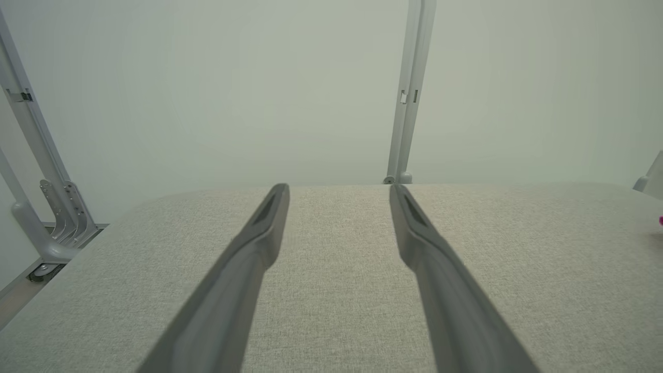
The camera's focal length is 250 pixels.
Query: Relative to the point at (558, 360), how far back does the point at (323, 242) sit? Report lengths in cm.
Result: Roughly 12.3 cm farther from the camera.
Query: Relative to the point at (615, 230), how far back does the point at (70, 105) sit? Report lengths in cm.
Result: Roughly 26.5 cm farther from the camera.
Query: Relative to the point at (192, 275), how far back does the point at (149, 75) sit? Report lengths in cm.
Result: Roughly 34.4 cm farther from the camera.
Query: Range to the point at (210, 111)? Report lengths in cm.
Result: I'd estimate 68.1 cm.
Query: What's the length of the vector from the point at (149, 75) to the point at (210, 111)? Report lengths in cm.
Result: They're about 16.4 cm apart.
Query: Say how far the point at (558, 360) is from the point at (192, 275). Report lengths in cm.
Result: Roughly 36.9 cm in a straight line.
